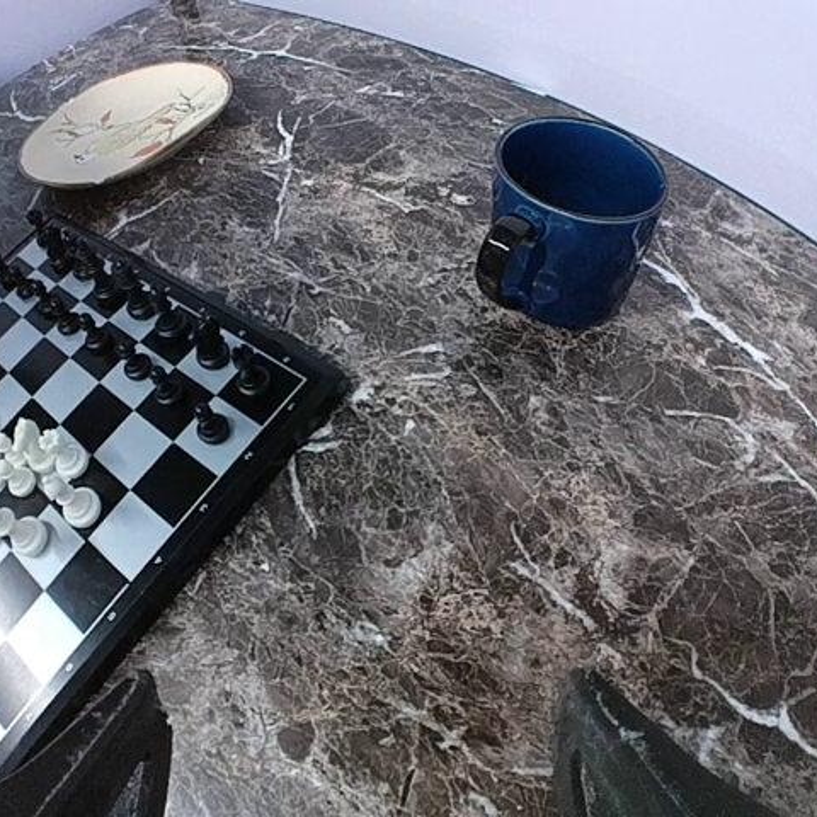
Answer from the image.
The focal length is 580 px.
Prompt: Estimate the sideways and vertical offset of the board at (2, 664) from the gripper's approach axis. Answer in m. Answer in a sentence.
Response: It's 0.166 meters left and 0.114 meters down in the gripper's frame.

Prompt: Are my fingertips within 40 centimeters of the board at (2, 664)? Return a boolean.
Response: True

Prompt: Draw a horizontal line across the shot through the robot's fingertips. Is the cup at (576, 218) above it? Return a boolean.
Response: True.

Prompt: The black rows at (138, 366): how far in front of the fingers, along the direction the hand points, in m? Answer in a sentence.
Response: Looking down the gripper's axis, the fingertips are behind the black rows at (138, 366) by 0.209 meters.

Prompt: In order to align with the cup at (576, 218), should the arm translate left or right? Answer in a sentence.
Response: The side of the gripper that the cup at (576, 218) is on is the right.

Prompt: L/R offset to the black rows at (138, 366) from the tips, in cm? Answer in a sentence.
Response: The left/right displacement of the black rows at (138, 366) relative to the tool tip is 11.7 centimeters left.

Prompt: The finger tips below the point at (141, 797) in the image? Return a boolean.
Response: False.

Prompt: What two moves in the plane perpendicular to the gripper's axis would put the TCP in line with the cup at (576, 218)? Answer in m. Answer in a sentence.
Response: It's 0.094 meters right and 0.062 meters up in the gripper's frame.

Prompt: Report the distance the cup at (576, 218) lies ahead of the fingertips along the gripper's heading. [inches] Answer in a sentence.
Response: The fingertips would draw even with the cup at (576, 218) after a forward move of 7.3 inches.

